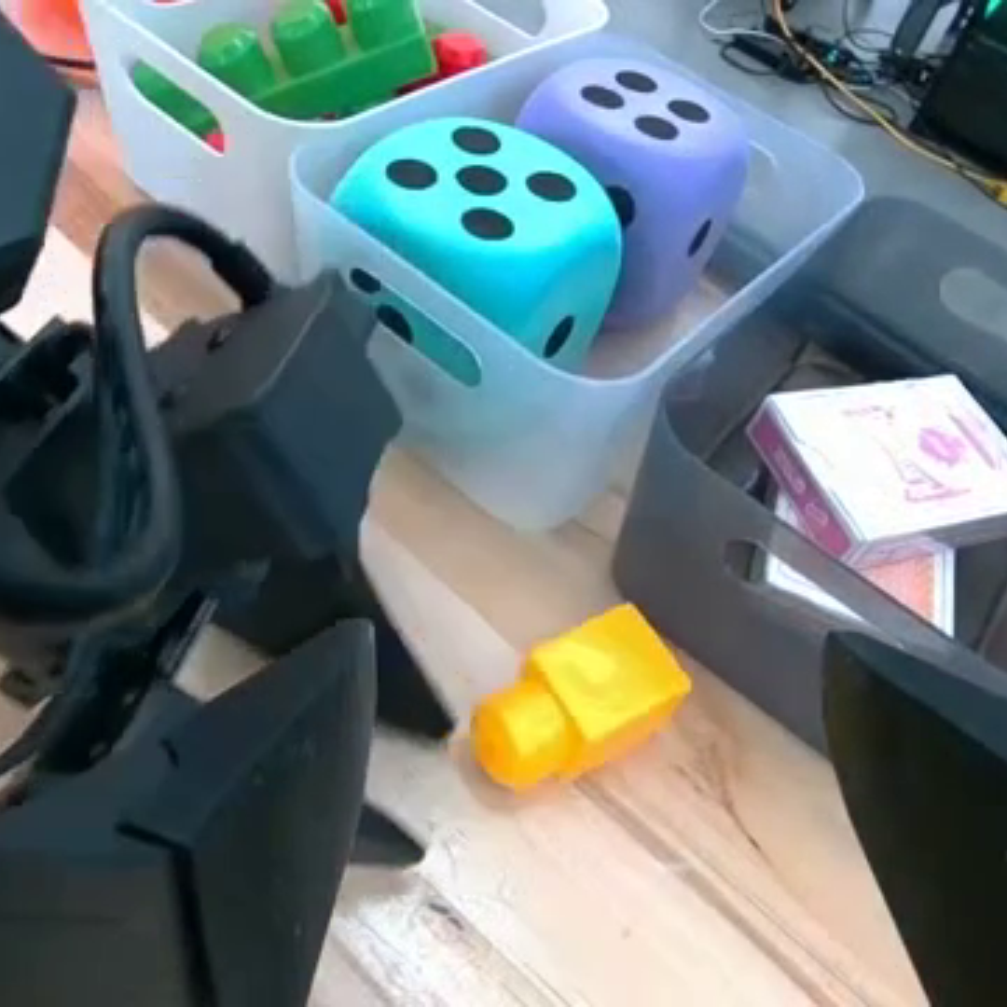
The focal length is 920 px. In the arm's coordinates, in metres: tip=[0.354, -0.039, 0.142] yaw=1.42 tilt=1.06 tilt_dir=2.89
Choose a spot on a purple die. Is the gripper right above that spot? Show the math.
Purple die: at (641, 141)
Going straight down, the gripper lands at: (452, 978)
Gap right in the image ≈ 0.045 m
Gap up in the image ≈ 0.259 m
Image right, in the arm's axes = (cos(yaw), sin(yaw)) = (cos(1.42), sin(1.42)) = (0.150, 0.989)
Image up, in the arm's axes = (-sin(yaw), cos(yaw)) = (-0.989, 0.150)
Move = gap right × image right + gap up × image up = 0.045 × (0.150, 0.989) + 0.259 × (-0.989, 0.150) = (-0.249, 0.083) m
Target = tip + move = (0.354, -0.039) + (-0.249, 0.083) = (0.105, 0.044) m
Distance to move = √((-0.249)² + 0.083²) = 0.262 m
Lined up (within 0.02 m)? 0.262 ≥ 0.02, so no
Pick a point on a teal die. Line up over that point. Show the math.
Teal die: at (471, 239)
Going straight down, the gripper lands at: (452, 978)
Gap right in the image ≈ -0.015 m, ignoring height (the point only appears right of the landing spot because of the viewpoint)
Gap up in the image ≈ 0.184 m
Image right, in the arm's axes = (cos(yaw), sin(yaw)) = (cos(1.42), sin(1.42)) = (0.150, 0.989)
Image up, in the arm's axes = (-sin(yaw), cos(yaw)) = (-0.989, 0.150)
Move = gap right × image right + gap up × image up = -0.015 × (0.150, 0.989) + 0.184 × (-0.989, 0.150) = (-0.184, 0.013) m
Target = tip + move = (0.354, -0.039) + (-0.184, 0.013) = (0.170, -0.026) m
Distance to move = √((-0.184)² + 0.013²) = 0.184 m
Lined up before moving (within 0.02 m)? 0.184 ≥ 0.02, so no
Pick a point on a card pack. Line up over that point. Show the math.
Card pack: at (907, 460)
Going straight down, the gripper lands at: (452, 978)
Gap right in the image ≈ 0.147 m
Gap up in the image ≈ 0.164 m
Image right, in the arm's axes = (cos(yaw), sin(yaw)) = (cos(1.42), sin(1.42)) = (0.150, 0.989)
Image up, in the arm's axes = (-sin(yaw), cos(yaw)) = (-0.989, 0.150)
Move = gap right × image right + gap up × image up = 0.147 × (0.150, 0.989) + 0.164 × (-0.989, 0.150) = (-0.140, 0.170) m
Target = tip + move = (0.354, -0.039) + (-0.140, 0.170) = (0.214, 0.131) m
Distance to move = √((-0.140)² + 0.170²) = 0.220 m
Lined up before moving (within 0.02 m)? 0.220 ≥ 0.02, so no
